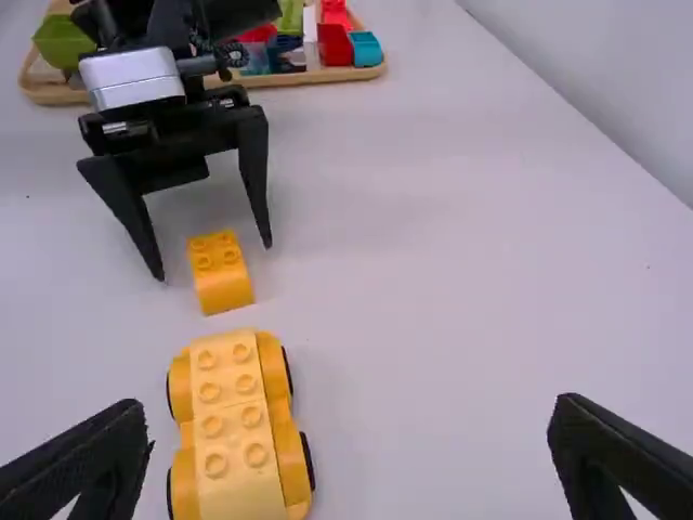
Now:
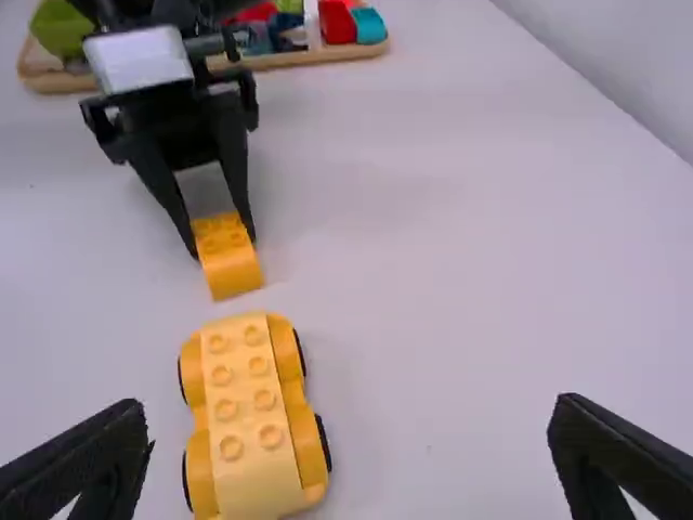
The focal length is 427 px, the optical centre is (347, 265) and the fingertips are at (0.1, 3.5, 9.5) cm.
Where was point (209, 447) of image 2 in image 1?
[194, 464]
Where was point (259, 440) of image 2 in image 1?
[245, 458]
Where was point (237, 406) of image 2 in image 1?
[224, 423]
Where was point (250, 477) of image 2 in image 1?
[234, 495]
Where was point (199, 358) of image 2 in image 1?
[188, 373]
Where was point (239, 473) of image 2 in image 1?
[223, 492]
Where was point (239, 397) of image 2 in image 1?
[226, 414]
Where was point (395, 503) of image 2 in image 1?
out of view
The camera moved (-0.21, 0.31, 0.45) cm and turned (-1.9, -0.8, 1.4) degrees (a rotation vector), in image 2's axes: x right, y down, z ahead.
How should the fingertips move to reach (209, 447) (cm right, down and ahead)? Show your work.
In image 1: (194, 464)
Lens distortion: small
Without the rotation = (194, 464) rotated by (1.9, 0.8, -1.4) degrees = (208, 450)
Shift in y = 450 - 447 = 3 px, too small to triangulate
Estimated depth ≈ 17.2 cm
Right of the camera = (x - centre x) × depth / focal length = (209 - 347) × 17.2 / 427 = -5.6 cm
Down from the camera = (y - centre y) × depth / focal length = (447 - 265) × 17.2 / 427 = 7.3 cm
From the fingertips = (right, down, depth) - fingertips = (-5.6, 7.3, 17.2) - (0.1, 3.5, 9.5) = (-5.7, 3.8, 7.7) cm
Between the fingers? no
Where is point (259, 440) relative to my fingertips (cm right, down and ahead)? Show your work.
In image 1: (245, 458)
Lens distortion: small
Without the rotation = (245, 458) rotated by (1.9, 0.8, -1.4) degrees = (257, 443)
Shift in y = 443 - 440 = 3 px, too small to triangulate
Estimated depth ≈ 16.9 cm
Right of the camera = (x - centre x) × depth / focal length = (259 - 347) × 16.9 / 427 = -3.5 cm
Down from the camera = (y - centre y) × depth / focal length = (440 - 265) × 16.9 / 427 = 6.9 cm
From the fingertips = (right, down, depth) - fingertips = (-3.5, 6.9, 16.9) - (0.1, 3.5, 9.5) = (-3.6, 3.4, 7.4) cm
Between the fingers? no
